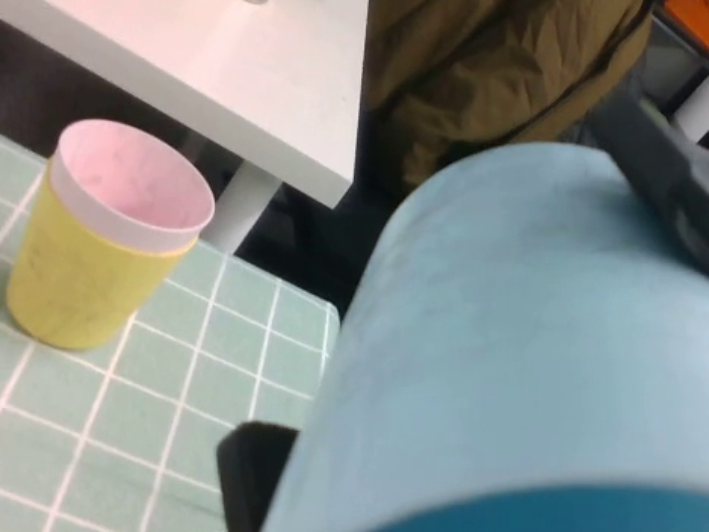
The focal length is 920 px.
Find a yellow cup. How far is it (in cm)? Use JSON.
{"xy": [100, 235], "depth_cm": 41.9}
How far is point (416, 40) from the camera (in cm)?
163.1
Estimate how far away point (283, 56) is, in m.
0.924
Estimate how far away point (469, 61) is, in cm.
159.9
